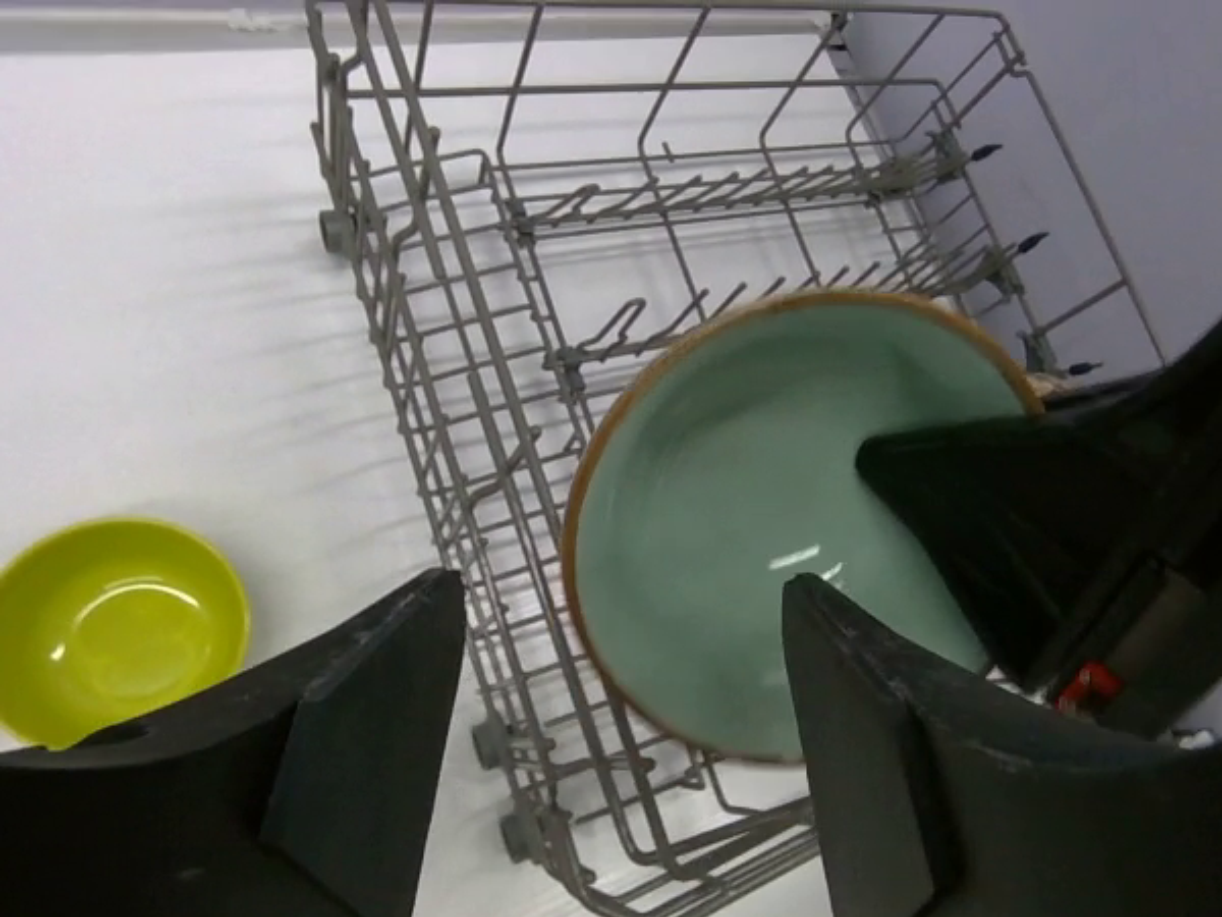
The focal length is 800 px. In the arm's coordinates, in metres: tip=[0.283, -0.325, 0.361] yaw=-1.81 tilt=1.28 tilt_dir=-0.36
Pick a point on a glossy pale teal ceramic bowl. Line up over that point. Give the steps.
Glossy pale teal ceramic bowl: pixel (717, 490)
Spot straight below the gripper: (569, 630)
Gap right in the picture ≈ 0.038 m
Gap up in the picture ≈ 0.038 m
Picture right, in the arm's axes = (cos(yaw), sin(yaw)) = (cos(-1.81), sin(-1.81)) = (-0.237, -0.972)
Picture up, in the arm's axes = (-sin(yaw), cos(yaw)) = (0.972, -0.237)
Move = gap right × picture right + gap up × picture up = 0.038 × (-0.237, -0.972) + 0.038 × (0.972, -0.237) = (0.028, -0.046) m
Goal = tip + move = (0.283, -0.325) + (0.028, -0.046) = (0.311, -0.371) m
Distance to move = √(0.028² + (-0.046)²) = 0.054 m
Already lined up (within 0.02 m)? 0.054 ≥ 0.02, so no
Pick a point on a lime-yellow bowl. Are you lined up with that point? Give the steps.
Lime-yellow bowl: pixel (125, 612)
Spot straight below the gripper: (569, 630)
Gap right in the picture ≈ -0.161 m
Gap up in the picture ≈ 0.056 m
Picture right, in the arm's axes = (cos(yaw), sin(yaw)) = (cos(-1.81), sin(-1.81)) = (-0.237, -0.972)
Picture up, in the arm's axes = (-sin(yaw), cos(yaw)) = (0.972, -0.237)
Move = gap right × picture right + gap up × picture up = -0.161 × (-0.237, -0.972) + 0.056 × (0.972, -0.237) = (0.093, 0.143) m
Goal = tip + move = (0.283, -0.325) + (0.093, 0.143) = (0.376, -0.182) m
Distance to move = √(0.093² + 0.143²) = 0.171 m
Lined up (within 0.02 m)? 0.171 ≥ 0.02, so no
